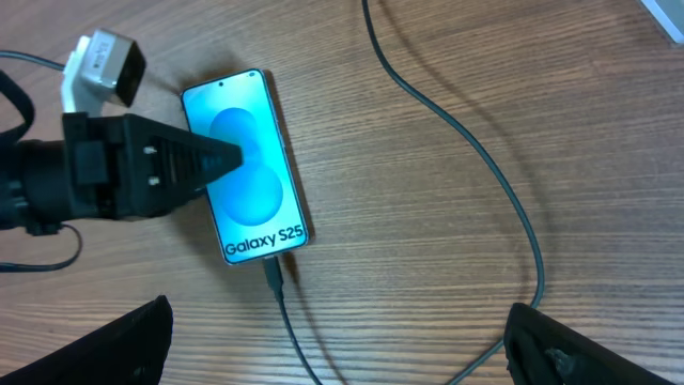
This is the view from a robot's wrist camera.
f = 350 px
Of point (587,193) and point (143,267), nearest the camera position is point (587,193).
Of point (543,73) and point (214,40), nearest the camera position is point (543,73).
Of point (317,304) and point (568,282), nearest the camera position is point (568,282).
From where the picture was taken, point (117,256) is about 36 cm away.
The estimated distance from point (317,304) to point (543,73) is 23 cm.
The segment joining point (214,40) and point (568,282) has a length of 33 cm.
